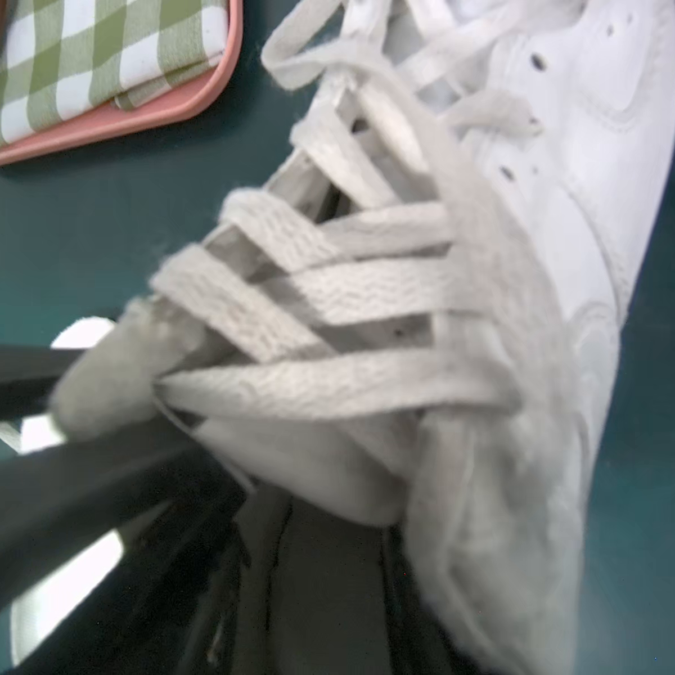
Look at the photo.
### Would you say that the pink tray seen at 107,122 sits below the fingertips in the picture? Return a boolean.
false

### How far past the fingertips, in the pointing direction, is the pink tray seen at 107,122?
15.4 cm

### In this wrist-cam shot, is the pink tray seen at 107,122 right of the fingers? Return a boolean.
false

